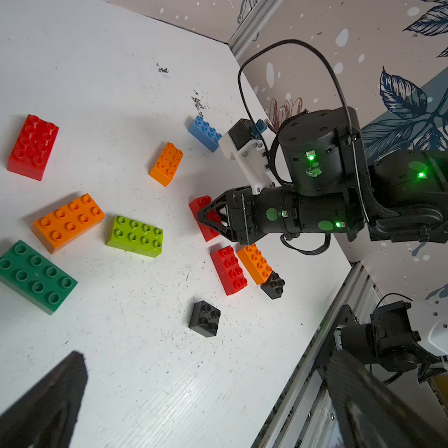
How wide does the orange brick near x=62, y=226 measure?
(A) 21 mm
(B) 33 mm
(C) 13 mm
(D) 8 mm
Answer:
(B)
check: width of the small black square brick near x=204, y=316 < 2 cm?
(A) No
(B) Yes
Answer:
(A)
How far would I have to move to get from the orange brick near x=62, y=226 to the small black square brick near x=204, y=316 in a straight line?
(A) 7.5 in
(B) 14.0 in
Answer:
(A)
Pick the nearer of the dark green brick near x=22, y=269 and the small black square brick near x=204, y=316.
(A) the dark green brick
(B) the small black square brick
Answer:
(A)
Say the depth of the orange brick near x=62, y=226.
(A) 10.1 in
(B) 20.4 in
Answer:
(A)
